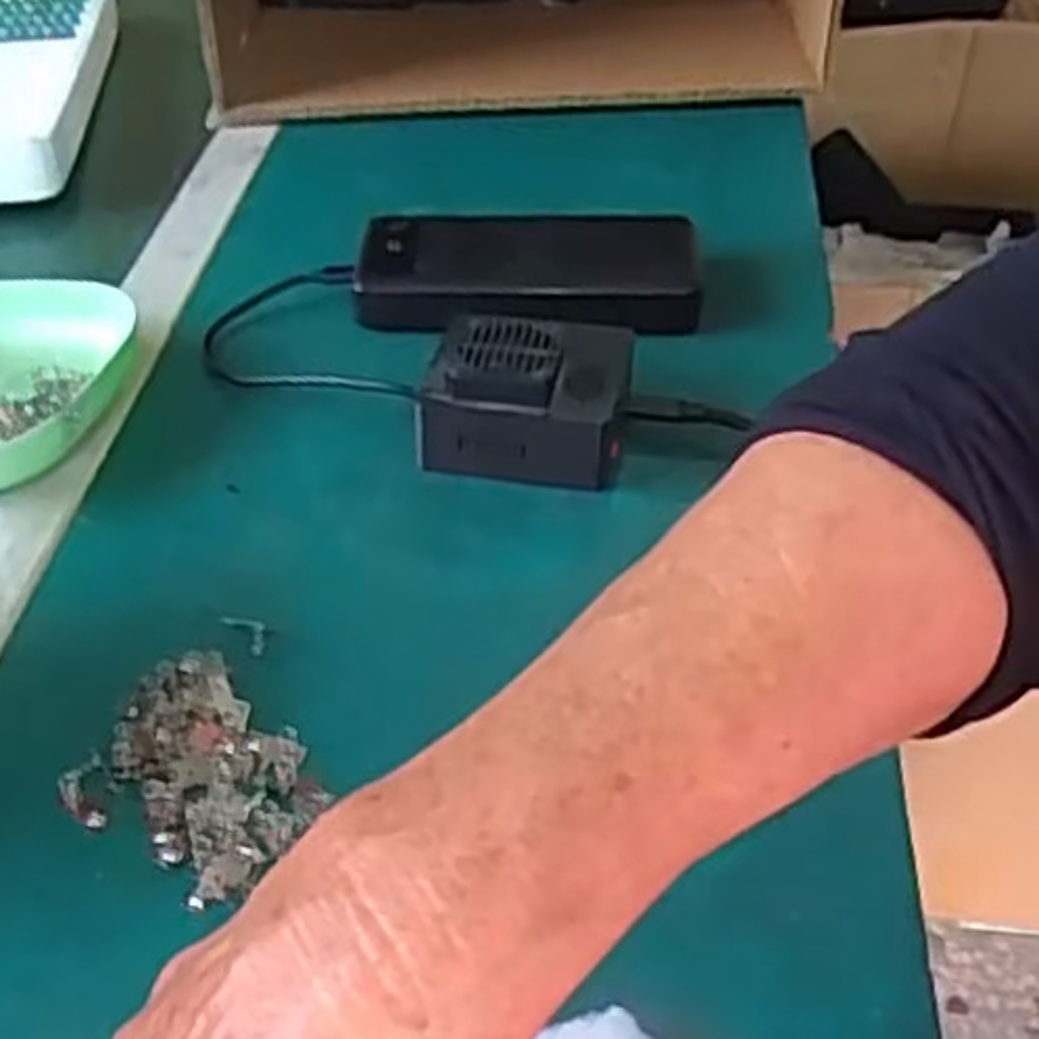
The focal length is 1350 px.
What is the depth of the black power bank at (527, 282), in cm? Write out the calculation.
Endpoints: (353, 275), (700, 275)
Real span: about 16.4 cm
Apparent span = 700 - 353 = 347 px
Depth = focal length * real span / apparent span = 1350 * 16.4 / 347 = 63.8 cm
